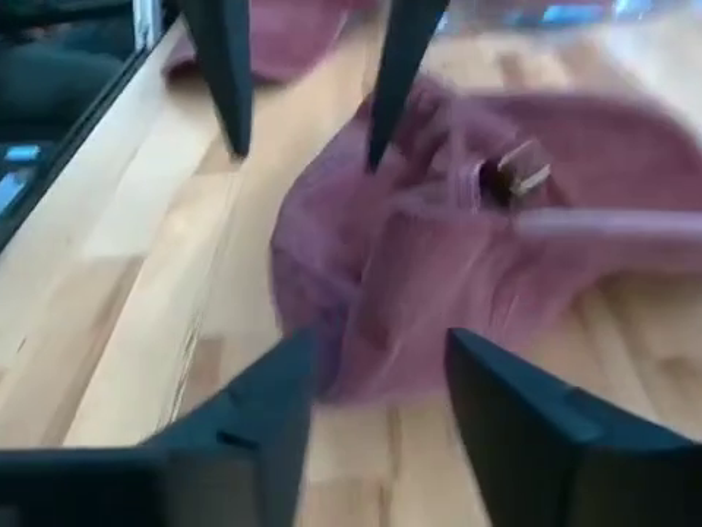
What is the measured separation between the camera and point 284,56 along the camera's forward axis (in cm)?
37.7

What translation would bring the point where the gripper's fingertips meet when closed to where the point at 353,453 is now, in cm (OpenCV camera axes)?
(-0.8, 4.9, 6.0)

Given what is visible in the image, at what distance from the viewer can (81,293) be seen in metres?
0.241

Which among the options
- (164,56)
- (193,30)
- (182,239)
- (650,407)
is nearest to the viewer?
(193,30)

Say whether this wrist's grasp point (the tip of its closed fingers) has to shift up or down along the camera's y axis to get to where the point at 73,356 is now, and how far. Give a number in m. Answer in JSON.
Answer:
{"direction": "down", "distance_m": 0.024}

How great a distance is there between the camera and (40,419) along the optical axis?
192 millimetres

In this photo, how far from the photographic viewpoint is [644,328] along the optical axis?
0.626 ft

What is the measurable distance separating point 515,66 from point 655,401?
0.275 meters

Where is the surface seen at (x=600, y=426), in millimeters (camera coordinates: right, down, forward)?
(33, 22, 63)

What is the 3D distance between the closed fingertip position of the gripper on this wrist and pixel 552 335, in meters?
0.111

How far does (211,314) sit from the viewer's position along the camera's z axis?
0.728 feet

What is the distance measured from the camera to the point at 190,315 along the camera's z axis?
0.223 meters

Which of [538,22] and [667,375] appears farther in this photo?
[538,22]

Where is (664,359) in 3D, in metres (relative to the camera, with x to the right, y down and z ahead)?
(0.119, 0.036, 0.180)

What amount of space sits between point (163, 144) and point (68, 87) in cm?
83.5

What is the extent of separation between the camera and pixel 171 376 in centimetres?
20.0

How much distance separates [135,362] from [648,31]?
0.433m

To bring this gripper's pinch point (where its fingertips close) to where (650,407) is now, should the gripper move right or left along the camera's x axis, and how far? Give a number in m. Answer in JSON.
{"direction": "right", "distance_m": 0.097}

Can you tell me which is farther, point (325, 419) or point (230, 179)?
point (230, 179)

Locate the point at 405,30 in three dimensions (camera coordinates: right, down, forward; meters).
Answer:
(0.016, -0.068, 0.138)

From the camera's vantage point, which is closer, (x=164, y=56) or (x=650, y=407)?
(x=650, y=407)

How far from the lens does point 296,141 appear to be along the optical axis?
0.321 meters

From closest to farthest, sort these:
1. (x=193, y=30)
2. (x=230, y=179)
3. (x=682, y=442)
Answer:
(x=682, y=442) → (x=193, y=30) → (x=230, y=179)

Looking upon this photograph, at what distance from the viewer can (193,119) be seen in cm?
35.9

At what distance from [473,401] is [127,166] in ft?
1.011

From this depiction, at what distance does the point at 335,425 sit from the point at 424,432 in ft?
0.108

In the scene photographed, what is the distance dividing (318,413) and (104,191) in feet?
0.722
